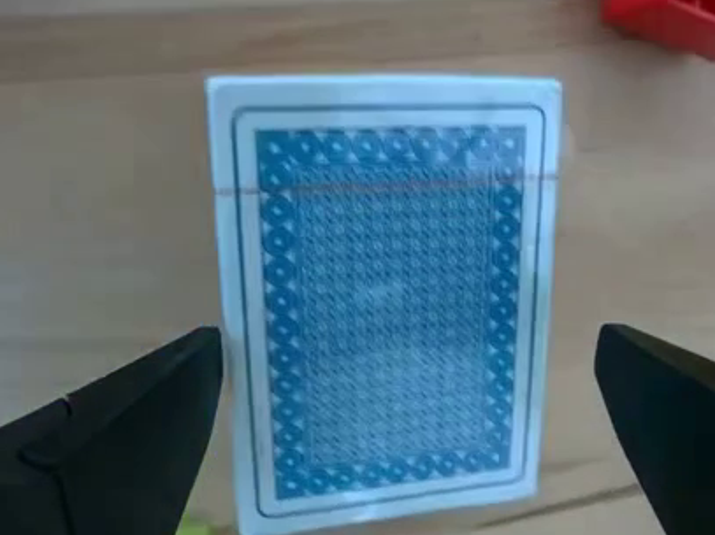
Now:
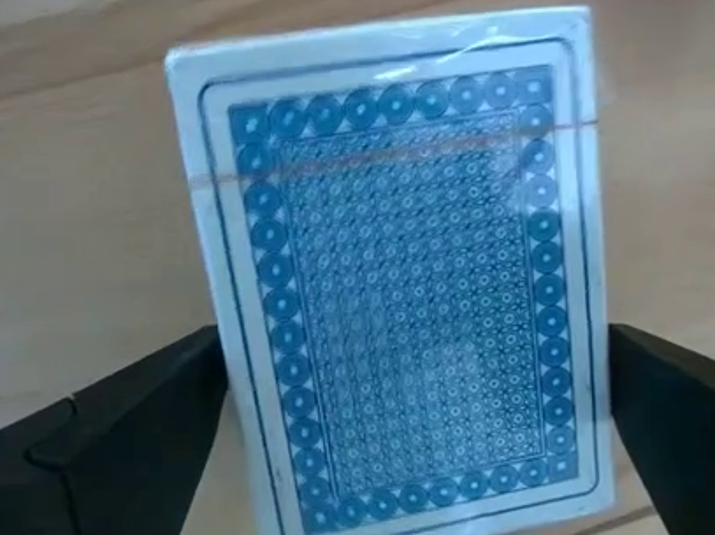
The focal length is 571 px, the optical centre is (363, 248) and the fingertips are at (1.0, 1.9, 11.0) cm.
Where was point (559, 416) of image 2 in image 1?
[499, 415]
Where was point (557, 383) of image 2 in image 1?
[500, 388]
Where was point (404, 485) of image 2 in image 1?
[365, 462]
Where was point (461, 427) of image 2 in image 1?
[418, 417]
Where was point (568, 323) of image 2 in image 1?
[515, 339]
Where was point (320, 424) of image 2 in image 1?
[301, 405]
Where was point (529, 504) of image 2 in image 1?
[466, 487]
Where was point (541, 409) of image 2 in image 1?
[485, 408]
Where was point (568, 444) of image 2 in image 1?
[503, 439]
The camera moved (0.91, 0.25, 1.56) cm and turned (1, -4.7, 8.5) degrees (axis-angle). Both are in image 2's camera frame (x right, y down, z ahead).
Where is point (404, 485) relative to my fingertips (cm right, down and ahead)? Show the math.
In image 1: (365, 462)
Lens distortion: small
Corrected for the turn = (365, 462) rotated by (-1, 4.7, -8.5) degrees = (445, 469)
Disparity in x = 445 - 404 = 41 px
Pixels from centre = 445 - 363 = 82 px
Depth = (focal length × move right - pixels from centre × move ahead) / disparity = (571 × 0.91 - 82 × 1.56) / 41 = (519.61 - 127.92) / 41 = 391.69 / 41 = 9.6 cm
Right of the camera = (x - centre x) × depth / focal length = (404 - 363) × 9.6 / 571 = 0.7 cm
Down from the camera = (y - centre y) × depth / focal length = (485 - 248) × 9.6 / 571 = 4.0 cm
From the fingertips = (right, down, depth) - fingertips = (0.7, 4.0, 9.6) - (1.0, 1.9, 11.0) = (-0.3, 2.1, -1.4) cm
Is that point where the fingertips would close? maybe
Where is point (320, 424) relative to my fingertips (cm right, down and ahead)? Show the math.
In image 1: (301, 405)
Lens distortion: small
Corrected for the turn = (301, 405) rotated by (-1, 4.7, -8.5) degrees = (372, 419)
Disparity in x = 372 - 320 = 52 px
Pixels from centre = 372 - 363 = 9 px
Depth = (focal length × move right - pixels from centre × move ahead) / disparity = (571 × 0.91 - 9 × 1.56) / 52 = (519.61 - 14.04) / 52 = 505.57 / 52 = 9.7 cm
Right of the camera = (x - centre x) × depth / focal length = (320 - 363) × 9.7 / 571 = -0.7 cm
Down from the camera = (y - centre y) × depth / focal length = (424 - 248) × 9.7 / 571 = 3.0 cm
From the fingertips = (right, down, depth) - fingertips = (-0.7, 3.0, 9.7) - (1.0, 1.9, 11.0) = (-1.7, 1.1, -1.3) cm
Is that point where the fingertips would close? yes
